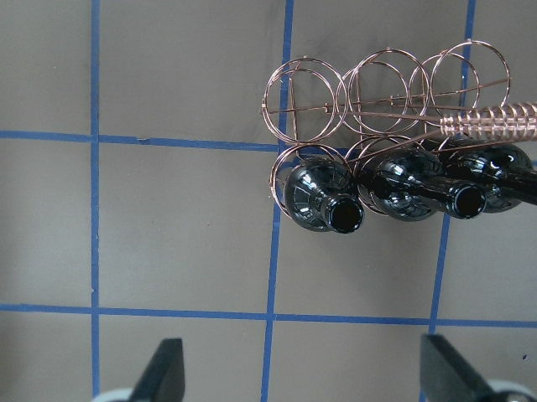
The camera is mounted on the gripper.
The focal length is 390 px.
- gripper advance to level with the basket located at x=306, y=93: 36.2 centimetres
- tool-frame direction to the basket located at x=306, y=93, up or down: up
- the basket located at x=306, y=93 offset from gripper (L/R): right: 3.4 centimetres
